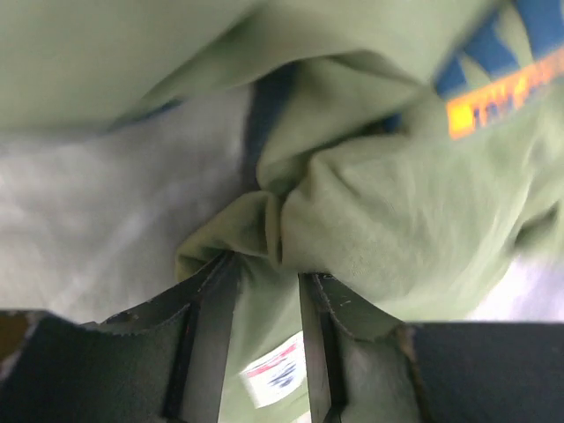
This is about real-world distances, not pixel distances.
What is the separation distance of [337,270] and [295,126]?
0.186ft

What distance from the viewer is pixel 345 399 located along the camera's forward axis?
0.061m

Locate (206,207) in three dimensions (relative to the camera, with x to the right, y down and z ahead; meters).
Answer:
(-0.029, -0.002, 0.136)

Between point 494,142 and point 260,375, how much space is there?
18.1 cm

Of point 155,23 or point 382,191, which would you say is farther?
point 382,191

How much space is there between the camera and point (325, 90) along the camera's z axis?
0.128 meters

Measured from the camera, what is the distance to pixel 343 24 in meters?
0.115

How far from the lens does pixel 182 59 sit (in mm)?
103

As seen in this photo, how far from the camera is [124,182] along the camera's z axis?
117 millimetres

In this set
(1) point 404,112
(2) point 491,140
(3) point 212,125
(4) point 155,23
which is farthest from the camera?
(2) point 491,140

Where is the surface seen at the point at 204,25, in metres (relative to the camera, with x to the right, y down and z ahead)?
(-0.022, -0.055, 0.100)

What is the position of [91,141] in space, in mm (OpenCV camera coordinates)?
(-59, -22, 106)

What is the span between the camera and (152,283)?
141 millimetres

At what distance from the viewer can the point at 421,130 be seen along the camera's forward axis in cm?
14.5

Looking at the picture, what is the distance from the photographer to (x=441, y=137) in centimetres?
15.1

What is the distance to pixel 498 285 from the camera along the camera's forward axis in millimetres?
319

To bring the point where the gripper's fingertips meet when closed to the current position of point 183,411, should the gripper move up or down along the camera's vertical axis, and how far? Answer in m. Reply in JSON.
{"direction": "down", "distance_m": 0.027}

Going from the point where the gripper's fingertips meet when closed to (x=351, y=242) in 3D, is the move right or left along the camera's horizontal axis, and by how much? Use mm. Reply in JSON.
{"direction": "right", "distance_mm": 32}

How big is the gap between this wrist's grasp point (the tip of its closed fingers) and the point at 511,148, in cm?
15.0

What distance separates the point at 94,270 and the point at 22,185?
0.039 m

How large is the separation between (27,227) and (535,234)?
33.8 centimetres

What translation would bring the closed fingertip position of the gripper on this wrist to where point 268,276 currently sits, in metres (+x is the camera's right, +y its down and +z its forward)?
(0.000, 0.010, 0.002)

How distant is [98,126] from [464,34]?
0.479ft

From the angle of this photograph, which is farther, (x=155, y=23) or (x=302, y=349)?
(x=302, y=349)

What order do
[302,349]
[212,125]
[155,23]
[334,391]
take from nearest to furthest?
[334,391] < [155,23] < [212,125] < [302,349]

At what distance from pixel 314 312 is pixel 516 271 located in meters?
0.322

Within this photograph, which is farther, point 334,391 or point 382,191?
point 382,191
